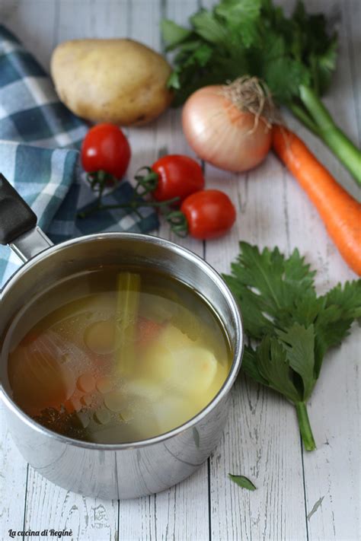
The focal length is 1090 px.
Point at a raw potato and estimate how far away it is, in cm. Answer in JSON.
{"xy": [110, 81], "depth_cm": 91.3}
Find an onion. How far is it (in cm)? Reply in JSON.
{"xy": [229, 124], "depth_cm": 88.7}
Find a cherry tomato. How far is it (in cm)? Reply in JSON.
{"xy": [209, 214], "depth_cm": 85.2}
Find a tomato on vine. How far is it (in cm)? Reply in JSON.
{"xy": [106, 151], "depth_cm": 87.7}
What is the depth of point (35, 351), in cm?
73.4
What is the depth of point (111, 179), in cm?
89.3
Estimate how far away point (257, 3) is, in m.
0.91
